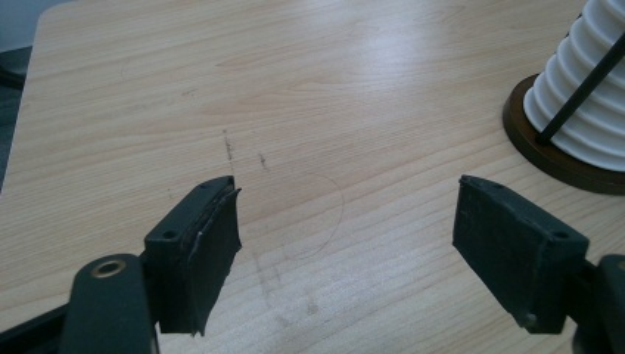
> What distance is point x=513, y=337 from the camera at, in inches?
6.0
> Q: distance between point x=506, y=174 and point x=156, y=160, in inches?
9.2
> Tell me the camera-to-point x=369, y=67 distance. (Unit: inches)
10.7
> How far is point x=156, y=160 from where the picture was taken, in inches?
8.7
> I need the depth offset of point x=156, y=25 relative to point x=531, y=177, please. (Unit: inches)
4.6
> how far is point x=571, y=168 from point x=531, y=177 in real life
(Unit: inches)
0.8
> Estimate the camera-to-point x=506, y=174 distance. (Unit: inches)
8.1
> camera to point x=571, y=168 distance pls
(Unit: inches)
7.7
